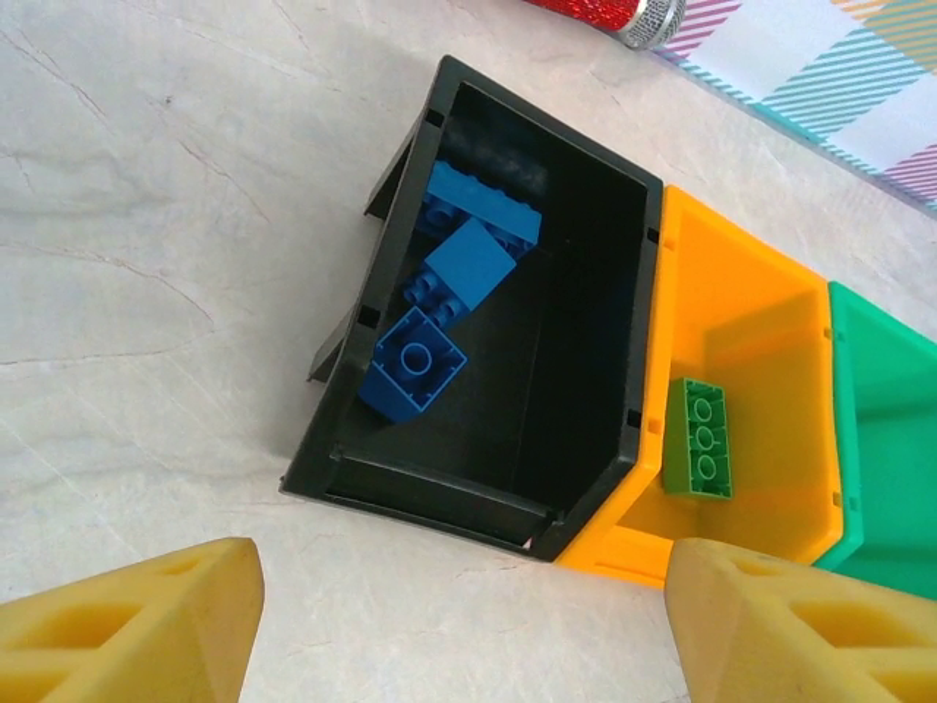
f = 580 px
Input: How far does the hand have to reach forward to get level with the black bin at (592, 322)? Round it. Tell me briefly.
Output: Something like 18 centimetres.
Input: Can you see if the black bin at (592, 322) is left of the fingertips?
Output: no
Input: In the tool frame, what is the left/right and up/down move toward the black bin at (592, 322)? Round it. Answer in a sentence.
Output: Shift 6 centimetres to the right and 3 centimetres down.
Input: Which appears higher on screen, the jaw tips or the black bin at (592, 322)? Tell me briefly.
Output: The black bin at (592, 322) is higher in the image.
